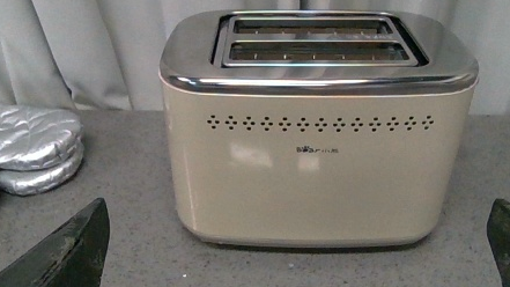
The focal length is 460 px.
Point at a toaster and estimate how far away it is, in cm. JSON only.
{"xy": [316, 122], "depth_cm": 33.9}
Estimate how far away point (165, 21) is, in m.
0.56
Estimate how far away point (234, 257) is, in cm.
41.9
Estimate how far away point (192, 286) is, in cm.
39.3
